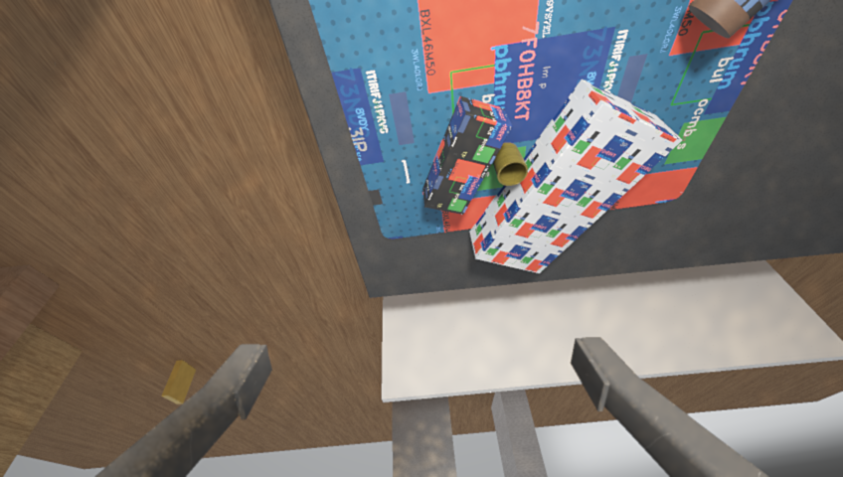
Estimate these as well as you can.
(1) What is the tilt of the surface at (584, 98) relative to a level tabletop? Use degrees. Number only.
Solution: 90
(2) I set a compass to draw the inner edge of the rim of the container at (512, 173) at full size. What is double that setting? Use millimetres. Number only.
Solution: 30
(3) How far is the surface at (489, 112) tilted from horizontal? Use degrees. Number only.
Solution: 90
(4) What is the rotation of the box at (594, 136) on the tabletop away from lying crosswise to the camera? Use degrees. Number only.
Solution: 67
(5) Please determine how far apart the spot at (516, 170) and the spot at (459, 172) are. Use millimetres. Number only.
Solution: 74
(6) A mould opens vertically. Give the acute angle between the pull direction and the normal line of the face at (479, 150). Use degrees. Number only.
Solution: 0
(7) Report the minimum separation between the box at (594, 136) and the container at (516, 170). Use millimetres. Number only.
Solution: 8
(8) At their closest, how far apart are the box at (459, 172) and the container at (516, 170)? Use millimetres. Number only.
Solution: 11
